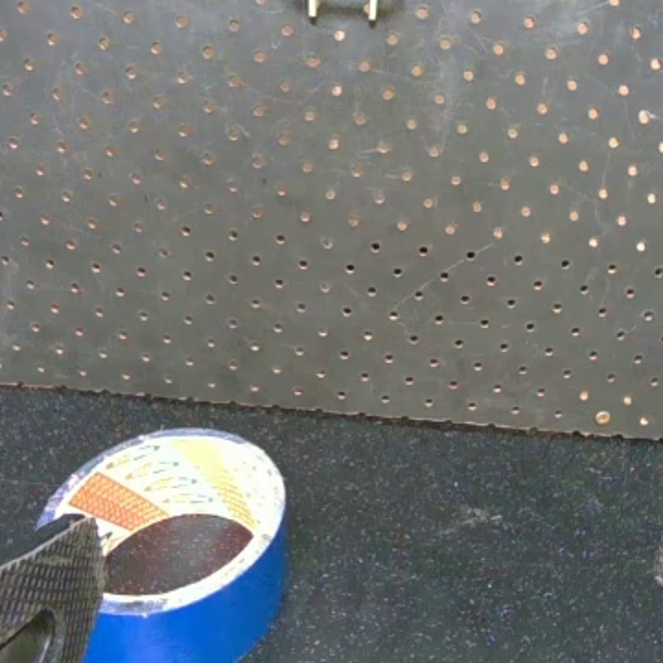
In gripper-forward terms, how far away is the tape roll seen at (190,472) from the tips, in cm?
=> About 13.6 cm
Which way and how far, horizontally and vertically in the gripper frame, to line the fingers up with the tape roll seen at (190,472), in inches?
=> 3.5 in left, 4.3 in down
